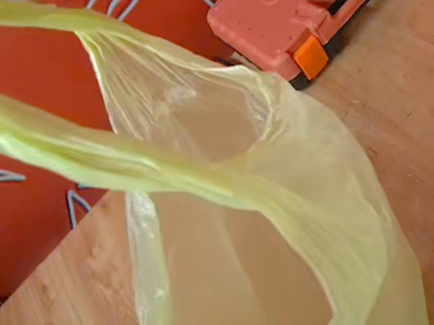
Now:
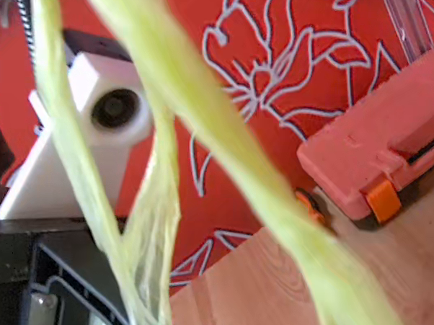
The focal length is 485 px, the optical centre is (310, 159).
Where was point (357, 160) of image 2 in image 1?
[276, 18]
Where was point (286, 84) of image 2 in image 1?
out of view
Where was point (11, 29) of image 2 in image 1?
out of view
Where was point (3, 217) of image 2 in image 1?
moved
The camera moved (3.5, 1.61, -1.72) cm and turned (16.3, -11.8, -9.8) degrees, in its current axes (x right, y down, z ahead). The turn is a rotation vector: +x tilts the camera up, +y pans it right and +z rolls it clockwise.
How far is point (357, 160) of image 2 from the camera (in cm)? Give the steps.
Same point in image 1: (276, 18)
Lens distortion: small, but non-square pixels can throw off triangulation
Depth by eye ≈ 62.1 cm
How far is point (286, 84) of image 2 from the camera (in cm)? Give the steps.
Same point in image 1: out of view, so can't triangulate
Depth by eye ≈ 72.9 cm
